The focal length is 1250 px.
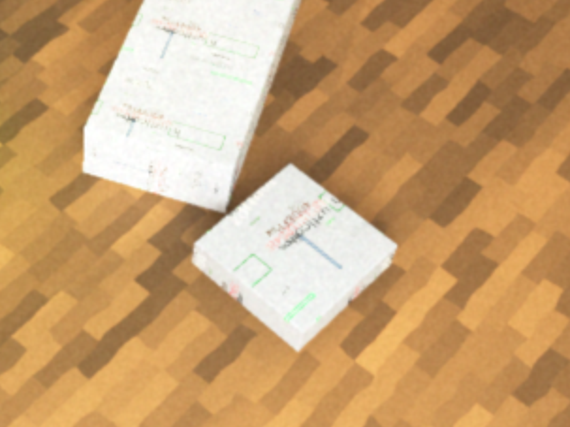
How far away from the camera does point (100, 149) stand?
0.698 metres

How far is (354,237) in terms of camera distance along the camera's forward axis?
69.3 centimetres

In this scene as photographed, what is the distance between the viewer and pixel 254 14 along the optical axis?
0.752 m

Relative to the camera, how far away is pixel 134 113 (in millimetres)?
695

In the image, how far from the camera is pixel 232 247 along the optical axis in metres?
0.678

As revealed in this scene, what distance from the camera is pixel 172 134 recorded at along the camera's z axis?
0.690m

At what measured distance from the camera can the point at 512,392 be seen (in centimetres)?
67.7
